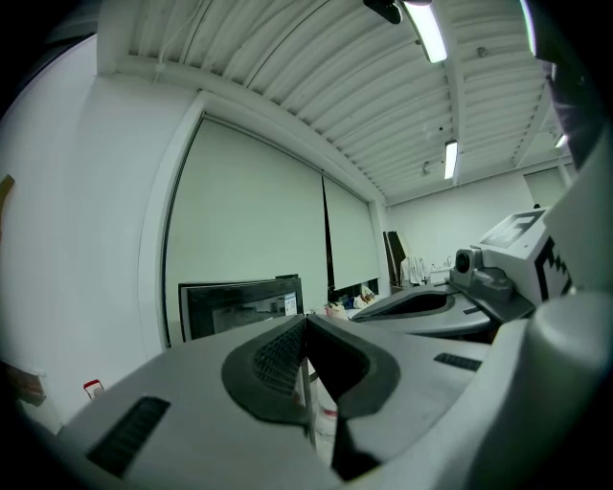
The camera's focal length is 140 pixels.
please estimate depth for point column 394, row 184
approximately 10 feet

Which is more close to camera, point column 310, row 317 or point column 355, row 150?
point column 310, row 317

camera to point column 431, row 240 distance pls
approximately 10 feet

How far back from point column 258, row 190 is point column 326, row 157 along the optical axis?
approximately 2 feet

